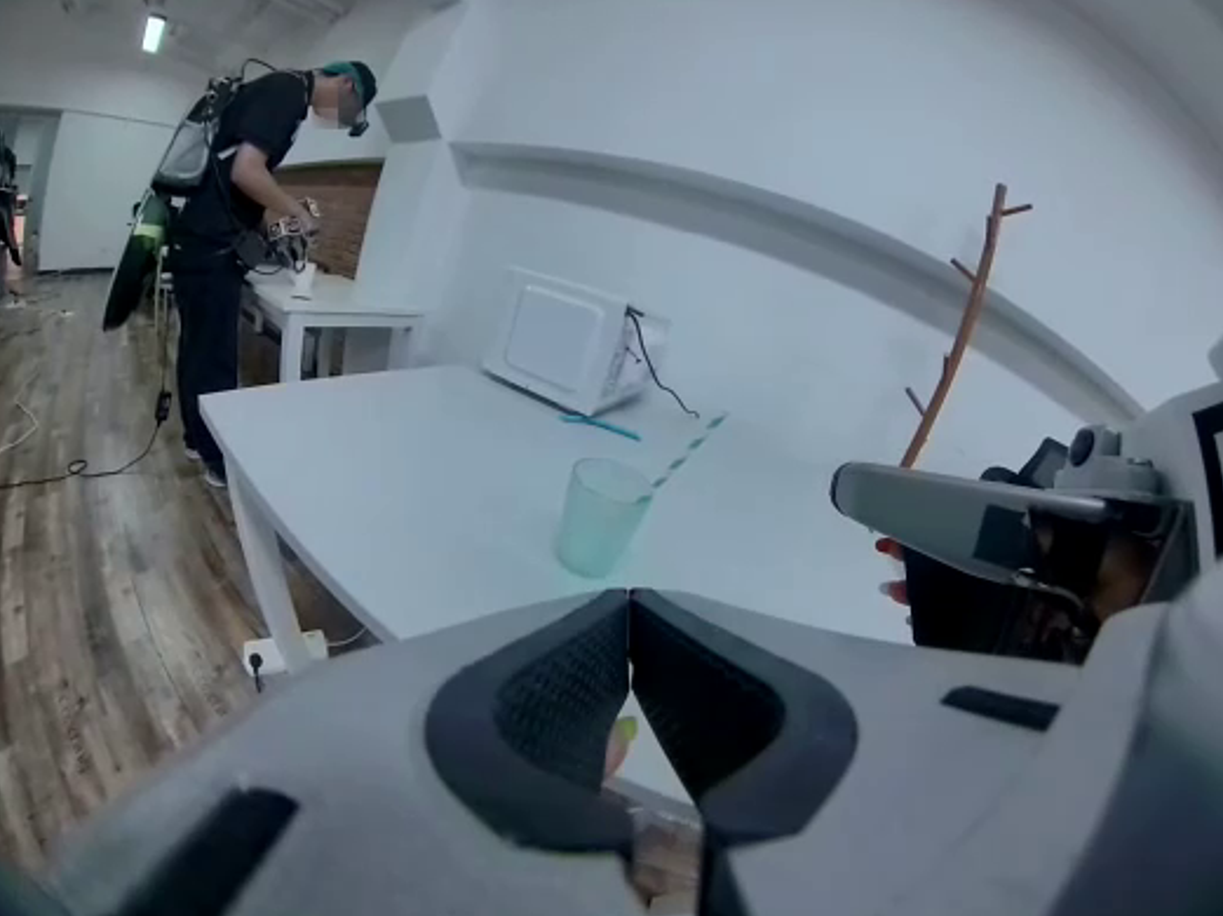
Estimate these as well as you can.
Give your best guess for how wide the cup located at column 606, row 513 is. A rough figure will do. Around 0.07 meters, I'd say.
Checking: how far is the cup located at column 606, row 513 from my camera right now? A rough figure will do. 0.29 meters, roughly.
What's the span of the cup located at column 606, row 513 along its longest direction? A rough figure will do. close to 0.12 meters
